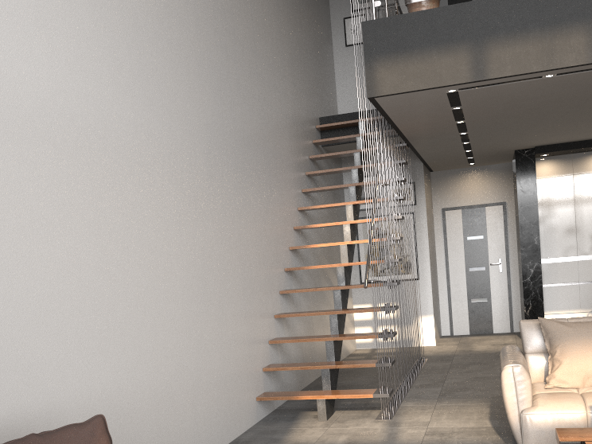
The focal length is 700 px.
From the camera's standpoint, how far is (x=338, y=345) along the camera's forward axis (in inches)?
256

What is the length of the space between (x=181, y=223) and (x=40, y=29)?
170cm

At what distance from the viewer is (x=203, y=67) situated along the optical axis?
5657 mm

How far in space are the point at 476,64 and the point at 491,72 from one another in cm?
13

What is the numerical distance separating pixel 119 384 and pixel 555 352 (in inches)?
113

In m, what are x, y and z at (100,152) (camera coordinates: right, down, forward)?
(-1.10, -0.39, 4.00)

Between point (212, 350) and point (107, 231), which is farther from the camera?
point (212, 350)

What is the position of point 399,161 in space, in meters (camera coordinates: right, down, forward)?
(1.18, -0.68, 8.13)

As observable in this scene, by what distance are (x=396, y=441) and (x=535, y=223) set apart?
18.0 feet

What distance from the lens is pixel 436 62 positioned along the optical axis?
18.7 feet

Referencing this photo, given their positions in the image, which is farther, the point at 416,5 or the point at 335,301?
the point at 335,301

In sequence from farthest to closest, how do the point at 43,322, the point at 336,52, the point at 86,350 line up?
1. the point at 336,52
2. the point at 86,350
3. the point at 43,322

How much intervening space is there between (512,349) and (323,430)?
1.63m

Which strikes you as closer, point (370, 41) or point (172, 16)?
point (172, 16)

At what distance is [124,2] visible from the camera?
451 centimetres

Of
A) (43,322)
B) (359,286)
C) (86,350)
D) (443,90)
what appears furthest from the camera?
(359,286)

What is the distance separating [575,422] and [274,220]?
3712mm

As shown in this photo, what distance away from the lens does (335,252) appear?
961 cm

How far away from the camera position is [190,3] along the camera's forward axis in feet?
18.2

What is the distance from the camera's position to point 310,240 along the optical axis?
8.37 meters

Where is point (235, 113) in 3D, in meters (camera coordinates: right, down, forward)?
(-0.53, -0.94, 6.28)

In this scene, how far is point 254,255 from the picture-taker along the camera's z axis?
6.35 metres

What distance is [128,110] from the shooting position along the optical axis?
439cm
